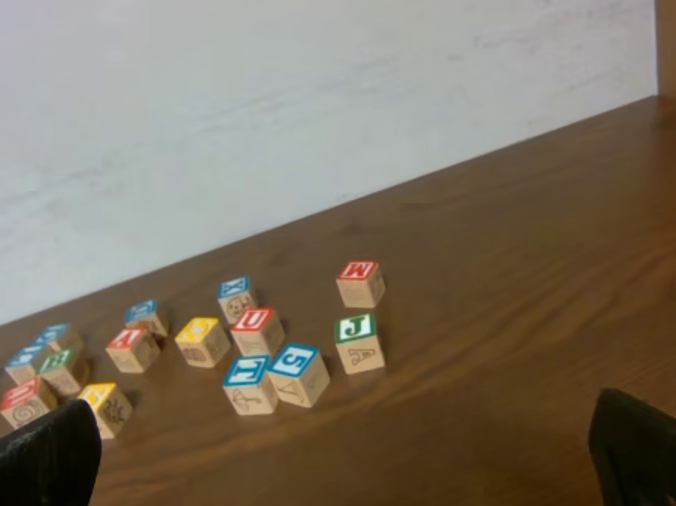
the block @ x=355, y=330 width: 1.2 inches
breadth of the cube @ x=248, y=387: 1.3 inches
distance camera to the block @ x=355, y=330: 13.8 inches
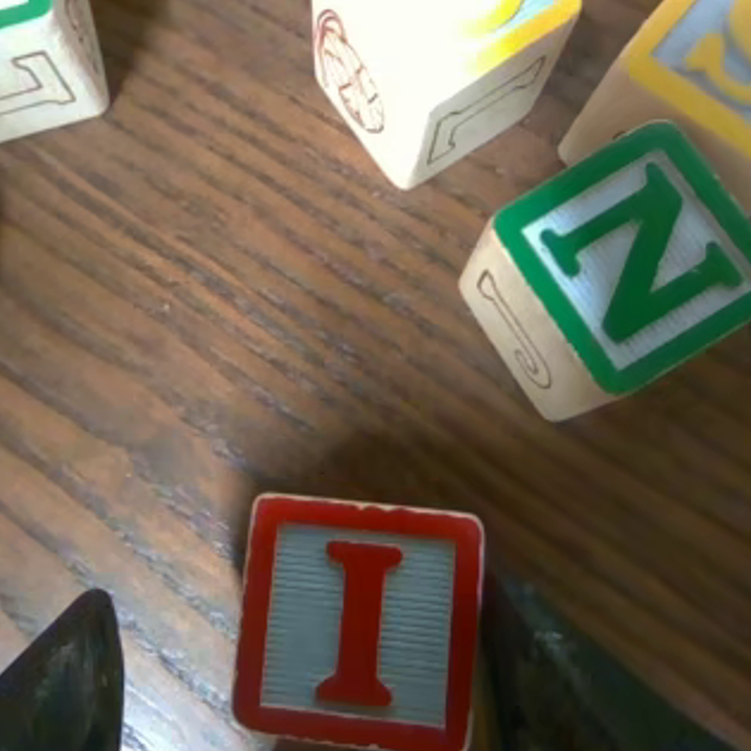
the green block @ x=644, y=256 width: 1.1 inches
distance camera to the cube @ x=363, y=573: 3.8 inches
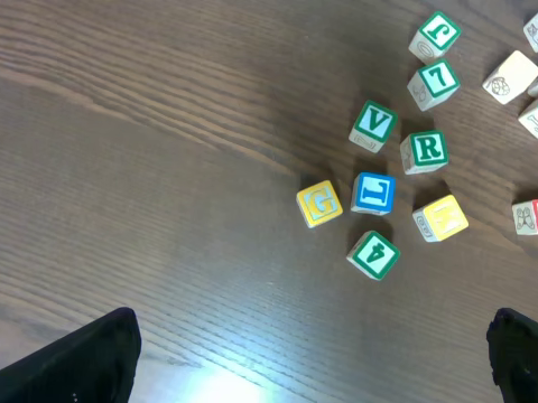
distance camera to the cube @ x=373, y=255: 11.6 inches
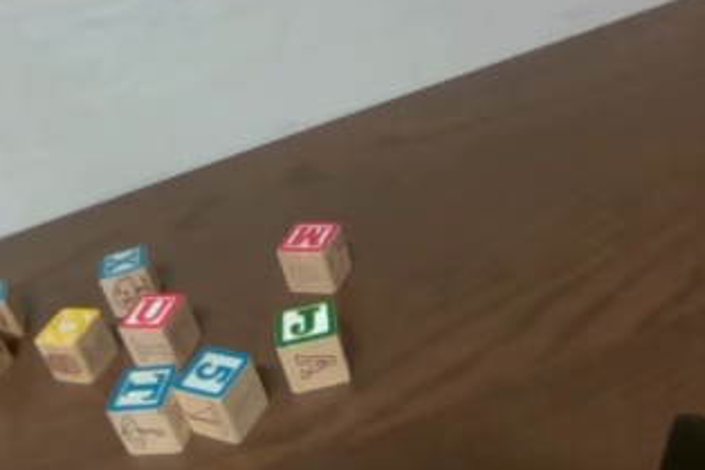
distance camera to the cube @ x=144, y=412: 13.2 inches
